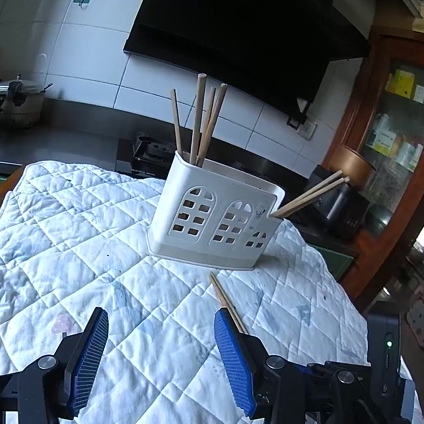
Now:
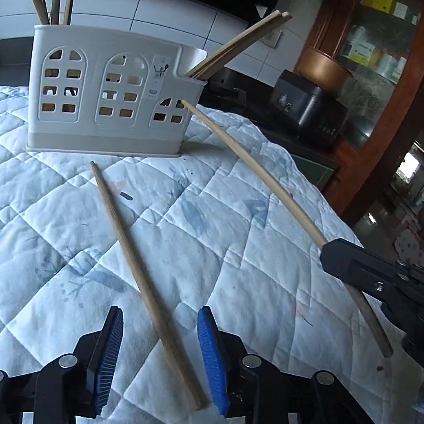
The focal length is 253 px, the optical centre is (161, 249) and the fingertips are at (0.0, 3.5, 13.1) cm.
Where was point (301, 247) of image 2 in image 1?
[331, 338]
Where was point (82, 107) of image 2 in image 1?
[203, 233]
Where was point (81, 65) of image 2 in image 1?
[211, 204]
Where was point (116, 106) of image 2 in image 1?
[225, 235]
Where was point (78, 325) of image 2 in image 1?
[228, 391]
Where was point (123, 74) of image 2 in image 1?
[236, 214]
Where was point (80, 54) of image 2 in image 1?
[212, 195]
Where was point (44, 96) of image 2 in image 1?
[178, 220]
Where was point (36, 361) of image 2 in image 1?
[208, 411]
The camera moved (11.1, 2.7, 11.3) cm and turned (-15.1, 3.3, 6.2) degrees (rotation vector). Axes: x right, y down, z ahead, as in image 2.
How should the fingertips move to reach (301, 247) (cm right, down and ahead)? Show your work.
In image 1: (331, 338)
Lens distortion: too large to triangulate
Depth by eye ≈ 25.5 cm
Right of the camera ≈ 15.9 cm
Down from the camera ≈ -0.3 cm
From the fingertips = (right, down, depth) - fingertips = (15.9, -0.3, 25.5) - (0.0, 3.5, 13.1) = (15.9, -3.8, 12.4) cm
Would the fingertips close on that exact spot? no
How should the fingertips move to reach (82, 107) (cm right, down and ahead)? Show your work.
In image 1: (203, 233)
Lens distortion: too large to triangulate
Depth by eye ≈ 21.8 cm
Right of the camera ≈ -8.0 cm
Down from the camera ≈ -14.4 cm
From the fingertips = (right, down, depth) - fingertips = (-8.0, -14.4, 21.8) - (0.0, 3.5, 13.1) = (-8.0, -17.9, 8.7) cm
Would the fingertips close on that exact spot? no
